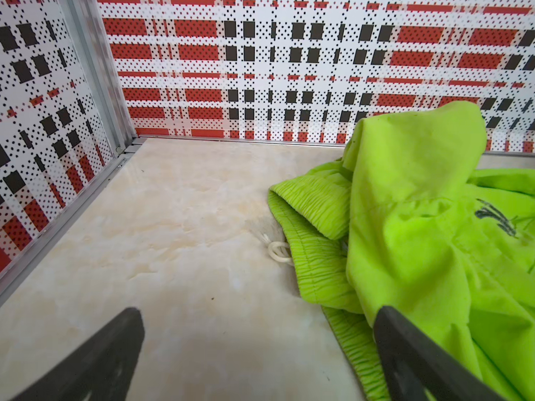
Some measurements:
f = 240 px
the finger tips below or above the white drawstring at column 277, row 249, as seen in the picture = below
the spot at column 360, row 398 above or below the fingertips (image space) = below
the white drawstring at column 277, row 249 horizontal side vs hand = right
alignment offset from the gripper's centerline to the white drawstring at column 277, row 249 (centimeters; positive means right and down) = 2.5, 9.2
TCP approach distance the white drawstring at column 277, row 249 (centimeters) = 14.5
